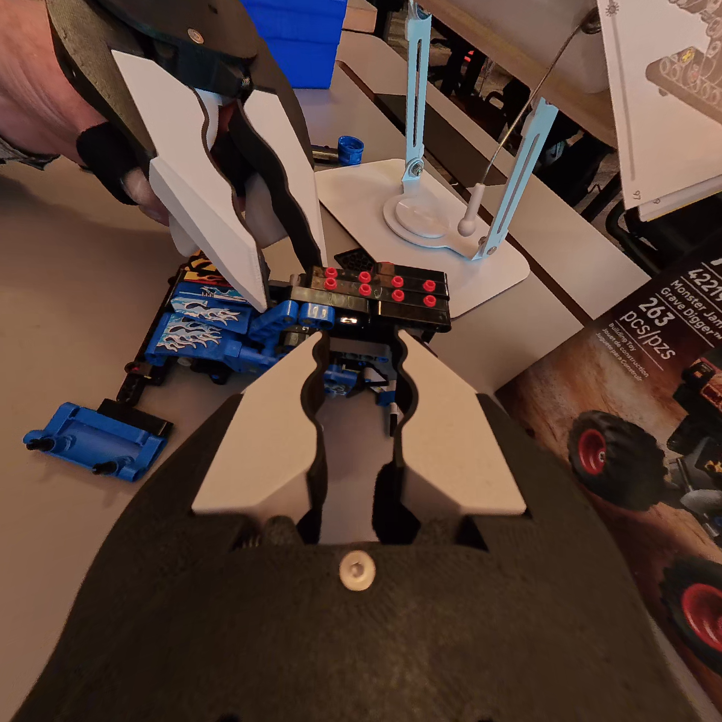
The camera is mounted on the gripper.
The spot at (436, 369) and the spot at (266, 12) differ in depth, and the closer of them is the spot at (436, 369).
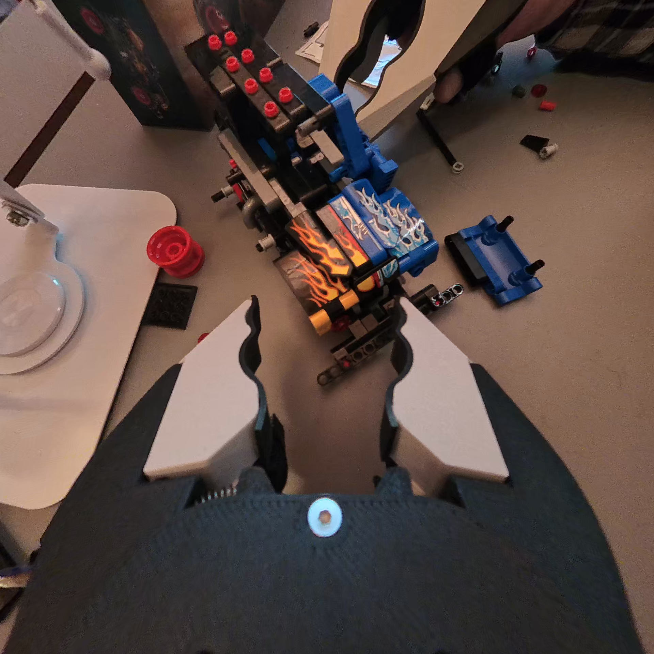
The spot at (197, 327) and the spot at (460, 552) differ in depth, and the closer of them is the spot at (460, 552).
